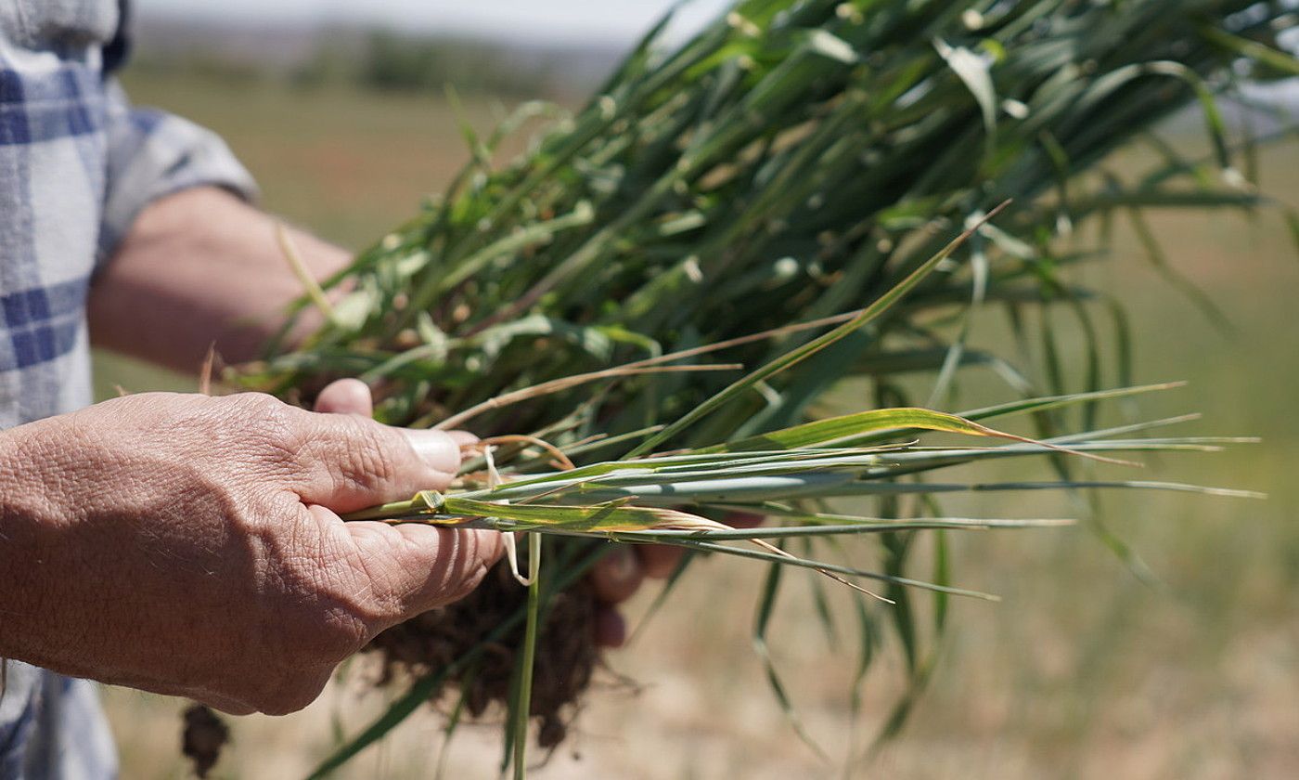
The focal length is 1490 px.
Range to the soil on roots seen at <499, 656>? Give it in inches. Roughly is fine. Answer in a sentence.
Its depth is about 34 inches.
